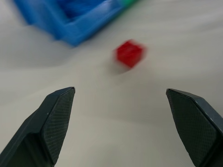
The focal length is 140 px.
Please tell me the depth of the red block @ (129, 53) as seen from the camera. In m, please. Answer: 0.186 metres
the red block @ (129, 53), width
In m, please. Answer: 0.037 metres
